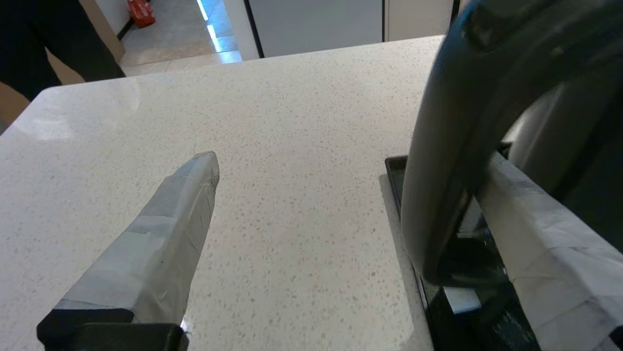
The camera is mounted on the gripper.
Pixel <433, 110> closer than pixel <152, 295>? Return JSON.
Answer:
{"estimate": false}
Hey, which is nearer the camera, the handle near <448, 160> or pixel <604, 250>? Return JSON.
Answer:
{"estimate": "pixel <604, 250>"}
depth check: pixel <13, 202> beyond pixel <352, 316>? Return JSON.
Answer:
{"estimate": true}
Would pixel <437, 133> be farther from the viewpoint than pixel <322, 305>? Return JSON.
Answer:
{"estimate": false}
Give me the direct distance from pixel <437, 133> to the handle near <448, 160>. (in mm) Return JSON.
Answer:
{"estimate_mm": 11}
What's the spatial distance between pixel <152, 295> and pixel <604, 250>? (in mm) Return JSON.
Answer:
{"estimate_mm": 118}
